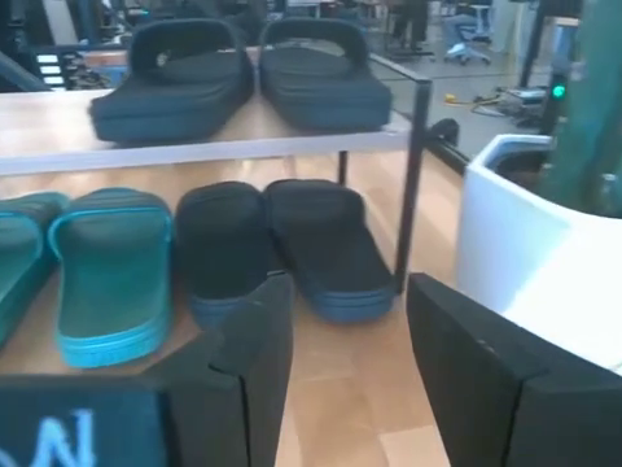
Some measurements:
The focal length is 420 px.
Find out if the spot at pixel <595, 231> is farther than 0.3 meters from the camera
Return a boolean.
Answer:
false
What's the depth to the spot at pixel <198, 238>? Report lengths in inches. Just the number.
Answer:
16.3
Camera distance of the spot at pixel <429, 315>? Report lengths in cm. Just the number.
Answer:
9.3
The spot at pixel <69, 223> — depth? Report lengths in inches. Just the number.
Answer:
15.6
